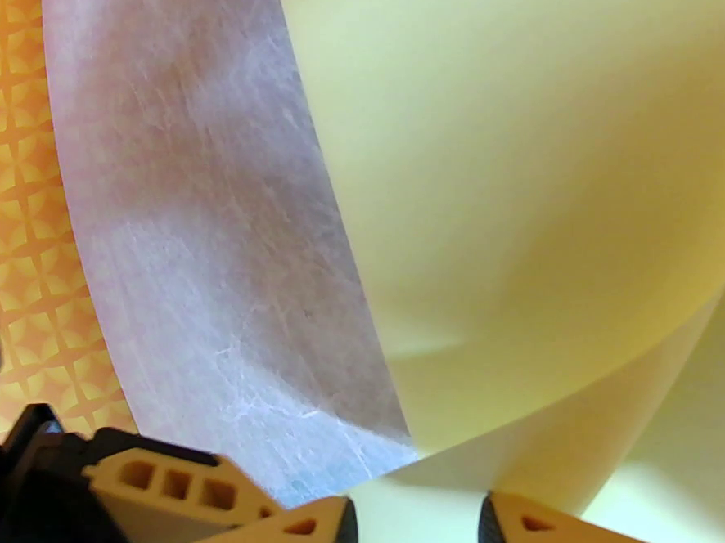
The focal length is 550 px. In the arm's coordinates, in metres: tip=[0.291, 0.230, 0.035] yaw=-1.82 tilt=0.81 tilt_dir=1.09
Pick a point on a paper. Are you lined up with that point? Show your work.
Paper: pixel (524, 60)
Going straight down, the gripper lands at: (514, 426)
Offset right in the image ≈ -0.002 m
Offset up in the image ≈ 0.074 m
Image right, in the arm's axes = (cos(yaw), sin(yaw)) = (cos(-1.82), sin(-1.82)) = (-0.247, -0.969)
Image up, in the arm's axes = (-sin(yaw), cos(yaw)) = (0.969, -0.247)
Move = offset right * image right + offset up * image up = -0.002 * (-0.247, -0.969) + 0.074 * (0.969, -0.247) = (0.072, -0.016) m
New position = tip + move = (0.291, 0.230) + (0.072, -0.016) = (0.363, 0.214) m
Distance to move = sqrt(0.072^2 + (-0.016)^2) = 0.074 m
Lined up (within 0.02 m)? 0.074 >= 0.02, so no
